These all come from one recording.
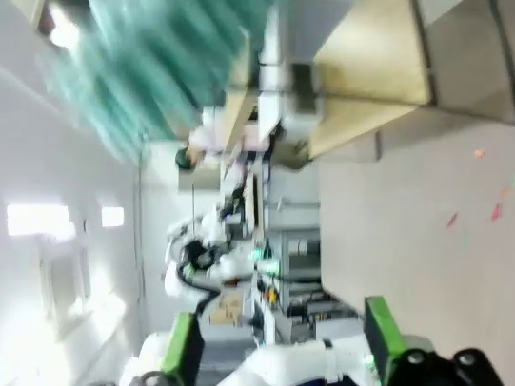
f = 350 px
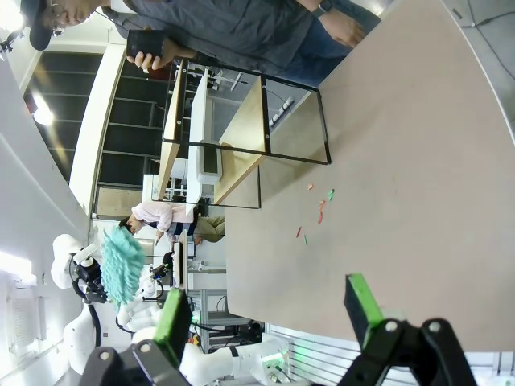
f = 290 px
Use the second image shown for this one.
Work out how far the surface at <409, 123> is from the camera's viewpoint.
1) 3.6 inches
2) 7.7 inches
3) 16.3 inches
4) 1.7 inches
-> 3) 16.3 inches
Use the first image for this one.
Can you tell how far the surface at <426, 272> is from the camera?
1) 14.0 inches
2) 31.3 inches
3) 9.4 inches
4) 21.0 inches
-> 4) 21.0 inches
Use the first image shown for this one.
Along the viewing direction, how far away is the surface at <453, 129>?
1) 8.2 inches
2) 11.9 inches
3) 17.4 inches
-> 3) 17.4 inches
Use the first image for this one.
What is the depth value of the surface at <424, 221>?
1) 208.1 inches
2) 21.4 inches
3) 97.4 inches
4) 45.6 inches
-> 2) 21.4 inches
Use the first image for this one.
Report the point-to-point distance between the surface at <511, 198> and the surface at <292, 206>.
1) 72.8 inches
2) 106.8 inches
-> 2) 106.8 inches
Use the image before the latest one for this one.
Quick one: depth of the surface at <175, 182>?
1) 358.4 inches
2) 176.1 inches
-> 2) 176.1 inches
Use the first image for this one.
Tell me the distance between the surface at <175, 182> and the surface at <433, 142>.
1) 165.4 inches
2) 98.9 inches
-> 1) 165.4 inches
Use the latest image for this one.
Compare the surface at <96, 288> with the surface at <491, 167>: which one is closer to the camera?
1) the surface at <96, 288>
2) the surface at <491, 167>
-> 2) the surface at <491, 167>
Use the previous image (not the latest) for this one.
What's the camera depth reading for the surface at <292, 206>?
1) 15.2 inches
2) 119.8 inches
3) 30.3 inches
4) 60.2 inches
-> 2) 119.8 inches
